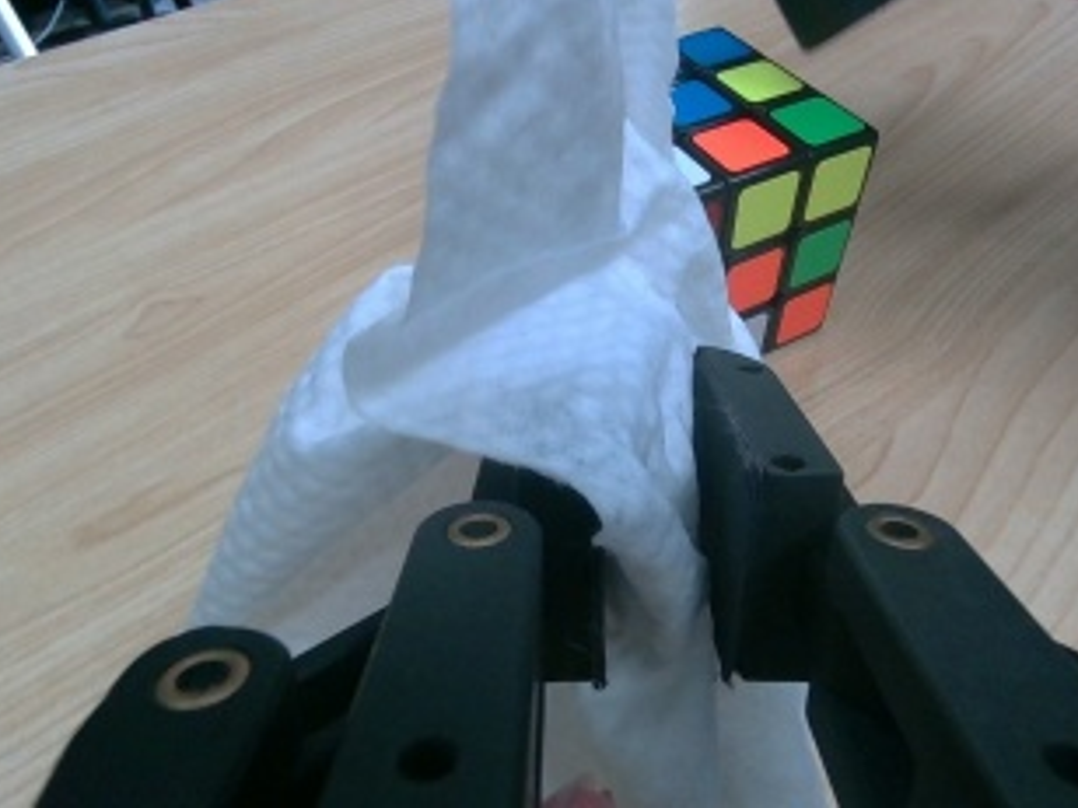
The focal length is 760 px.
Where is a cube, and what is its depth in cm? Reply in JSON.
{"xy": [771, 145], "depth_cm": 14.8}
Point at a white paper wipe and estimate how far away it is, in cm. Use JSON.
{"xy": [509, 351], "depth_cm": 8.7}
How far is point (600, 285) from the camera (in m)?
0.092
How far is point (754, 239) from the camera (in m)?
0.155
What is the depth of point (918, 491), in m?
0.161
